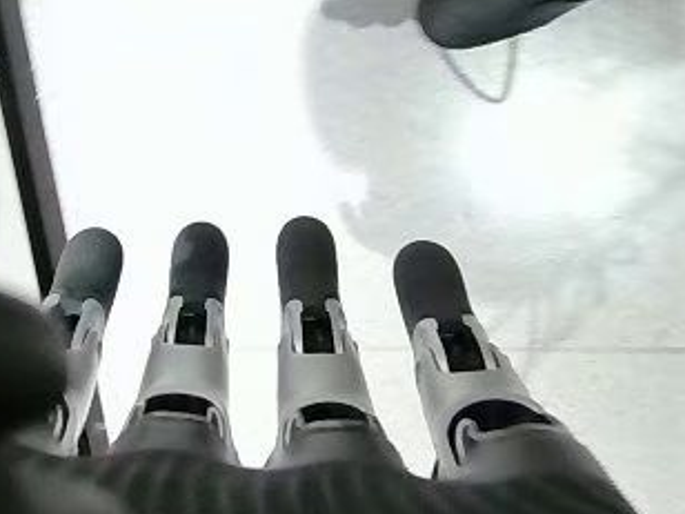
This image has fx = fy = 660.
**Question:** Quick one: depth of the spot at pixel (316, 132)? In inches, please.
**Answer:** About 23.4 in

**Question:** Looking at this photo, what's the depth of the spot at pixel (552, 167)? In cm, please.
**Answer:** About 57.8 cm

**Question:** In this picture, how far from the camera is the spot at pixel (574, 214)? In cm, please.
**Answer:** About 58.4 cm

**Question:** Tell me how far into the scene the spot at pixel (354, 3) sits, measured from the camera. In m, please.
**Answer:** About 0.564 m

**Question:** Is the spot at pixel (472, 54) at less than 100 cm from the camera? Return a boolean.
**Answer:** True

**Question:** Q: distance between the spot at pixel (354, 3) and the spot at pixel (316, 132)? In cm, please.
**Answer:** About 10.9 cm

